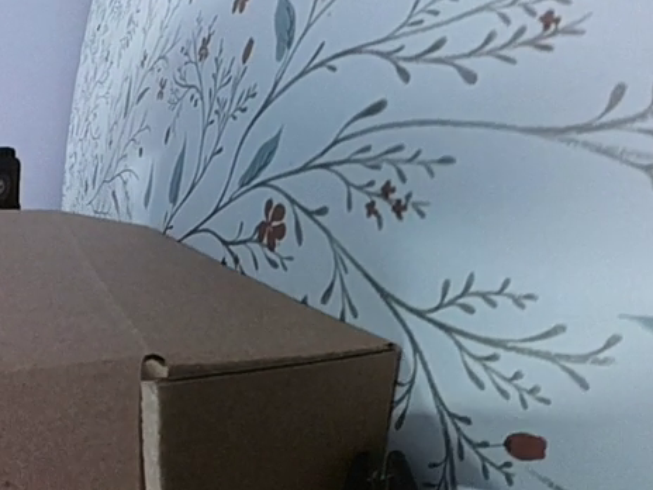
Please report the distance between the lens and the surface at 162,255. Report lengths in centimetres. Maybe 15.9 cm.
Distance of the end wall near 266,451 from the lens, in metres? I'd estimate 0.080 m.
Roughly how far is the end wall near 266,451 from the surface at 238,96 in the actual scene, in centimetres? They're about 12.3 cm apart.
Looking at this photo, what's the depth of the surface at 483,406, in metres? Roughly 0.081 m.
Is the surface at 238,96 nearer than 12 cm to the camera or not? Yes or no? no
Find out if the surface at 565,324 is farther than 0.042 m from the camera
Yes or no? yes
